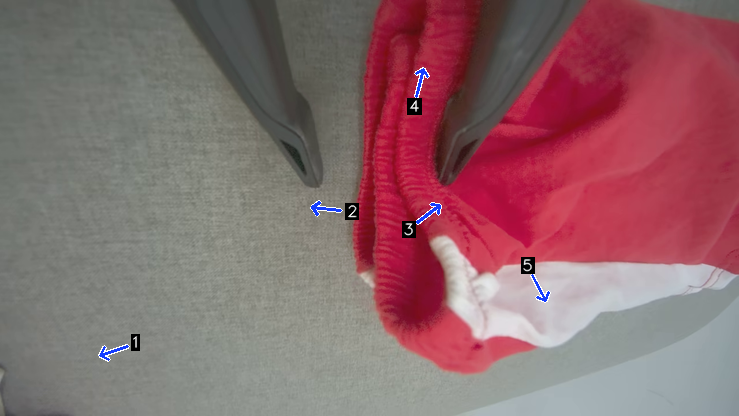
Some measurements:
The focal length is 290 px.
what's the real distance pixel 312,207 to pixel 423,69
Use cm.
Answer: 6.1
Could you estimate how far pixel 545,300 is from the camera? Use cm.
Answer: 12.1
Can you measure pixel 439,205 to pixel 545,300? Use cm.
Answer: 7.4
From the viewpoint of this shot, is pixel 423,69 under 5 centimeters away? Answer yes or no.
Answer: No
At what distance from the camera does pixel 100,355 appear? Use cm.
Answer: 11.9
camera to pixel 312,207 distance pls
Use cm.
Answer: 10.6
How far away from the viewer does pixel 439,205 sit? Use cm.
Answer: 9.4
